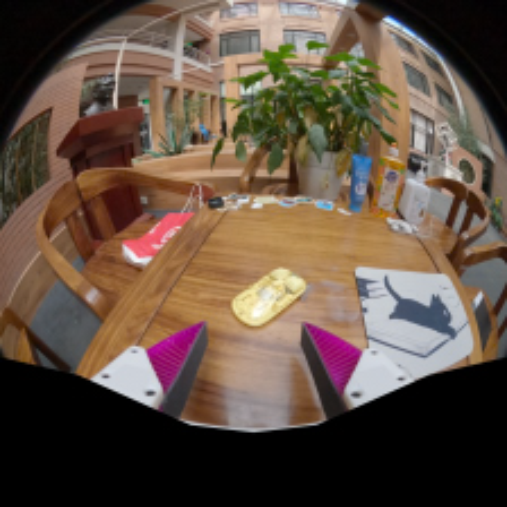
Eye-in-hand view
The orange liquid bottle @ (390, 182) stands 174 millimetres high.
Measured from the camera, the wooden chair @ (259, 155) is 971 millimetres away.
